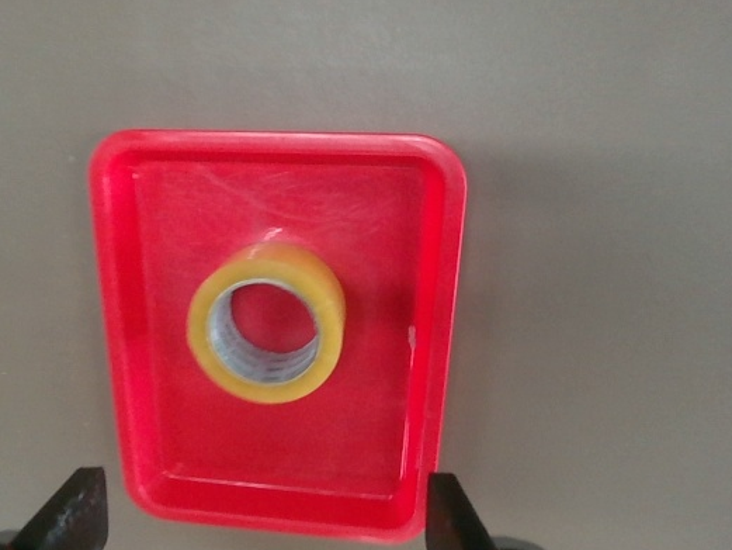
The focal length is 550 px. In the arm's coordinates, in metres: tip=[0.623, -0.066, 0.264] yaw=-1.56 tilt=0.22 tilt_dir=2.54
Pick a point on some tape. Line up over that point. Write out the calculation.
Tape: pixel (255, 374)
Spot straight below the gripper: (333, 263)
Gap right in the image ≈ -0.057 m
Gap up in the image ≈ -0.078 m
Image right, in the arm's axes = (cos(yaw), sin(yaw)) = (cos(-1.56), sin(-1.56)) = (0.011, -1.000)
Image up, in the arm's axes = (-sin(yaw), cos(yaw)) = (1.000, 0.011)
Move = gap right × image right + gap up × image up = -0.057 × (0.011, -1.000) + (-0.078) × (1.000, 0.011) = (-0.079, 0.056) m
Goal = tip + move = (0.623, -0.066) + (-0.079, 0.056) = (0.544, -0.010) m
Length of the move = √((-0.079)² + 0.056²) = 0.097 m
Lined up already (within 0.02 m)? 0.097 ≥ 0.02, so no
